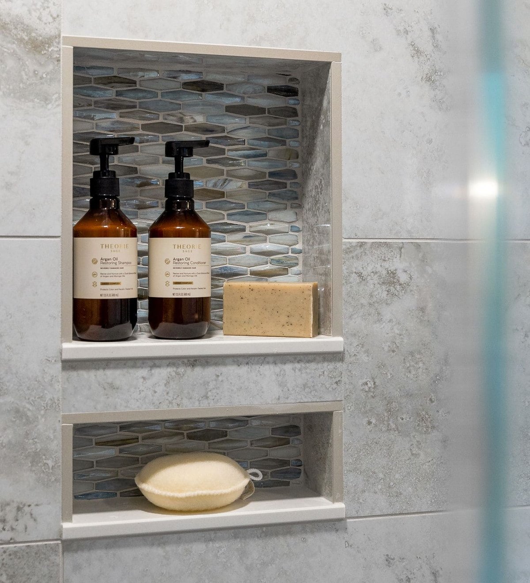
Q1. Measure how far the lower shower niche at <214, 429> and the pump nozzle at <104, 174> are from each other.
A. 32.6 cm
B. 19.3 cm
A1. A

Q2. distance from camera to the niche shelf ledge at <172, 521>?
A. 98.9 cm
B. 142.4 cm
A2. A

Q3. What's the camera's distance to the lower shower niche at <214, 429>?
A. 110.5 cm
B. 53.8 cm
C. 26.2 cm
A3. A

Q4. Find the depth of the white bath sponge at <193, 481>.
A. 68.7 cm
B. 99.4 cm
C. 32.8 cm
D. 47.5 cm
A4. B

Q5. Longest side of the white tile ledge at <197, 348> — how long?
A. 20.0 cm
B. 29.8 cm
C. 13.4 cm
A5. B

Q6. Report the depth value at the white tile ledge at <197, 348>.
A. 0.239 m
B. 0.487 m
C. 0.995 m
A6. C

